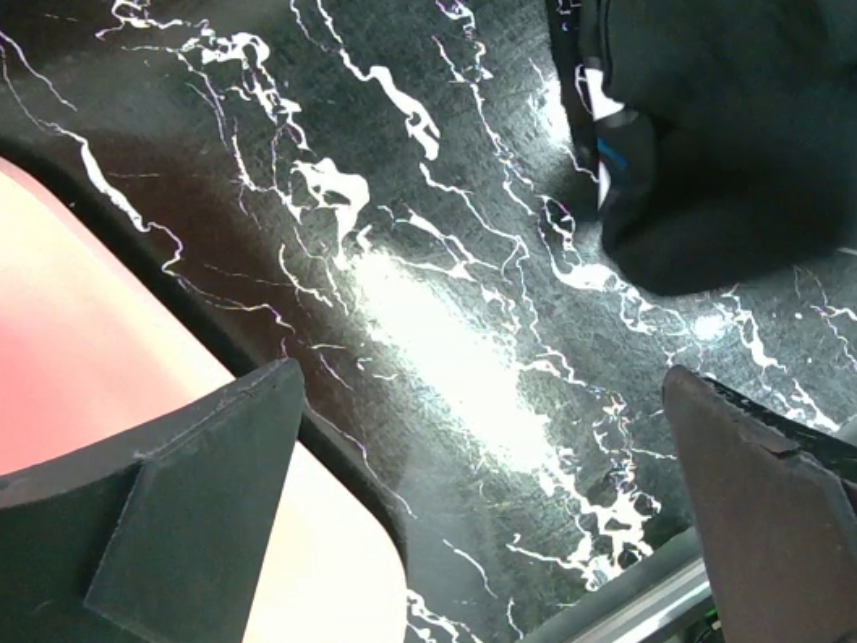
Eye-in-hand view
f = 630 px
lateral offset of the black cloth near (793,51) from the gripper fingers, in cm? Right: 14.9 centimeters.
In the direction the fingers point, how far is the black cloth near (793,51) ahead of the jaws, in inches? 8.3 inches.
